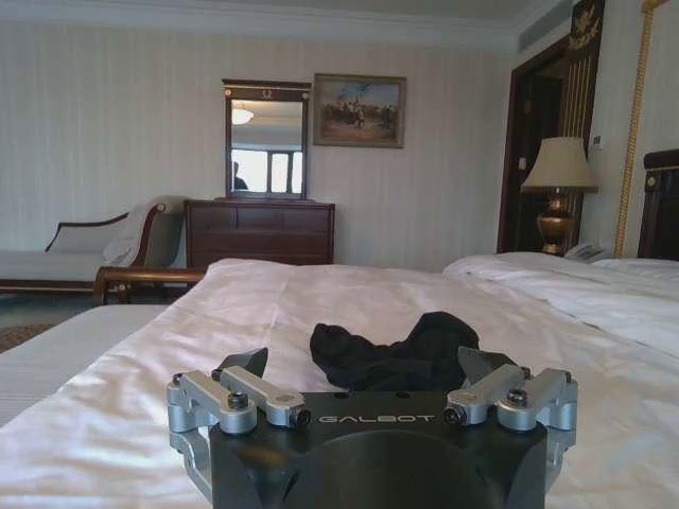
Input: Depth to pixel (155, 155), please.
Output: 3.58 meters.
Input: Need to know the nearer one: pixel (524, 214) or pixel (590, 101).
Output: Pixel (590, 101).
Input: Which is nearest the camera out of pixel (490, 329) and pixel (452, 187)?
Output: Pixel (490, 329).
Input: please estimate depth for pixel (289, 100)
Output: 3.56 meters.
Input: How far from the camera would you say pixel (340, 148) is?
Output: 3.70 meters.
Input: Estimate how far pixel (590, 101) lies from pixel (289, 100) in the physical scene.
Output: 2.26 meters.
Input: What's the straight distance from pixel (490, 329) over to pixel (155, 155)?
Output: 3.44 meters.
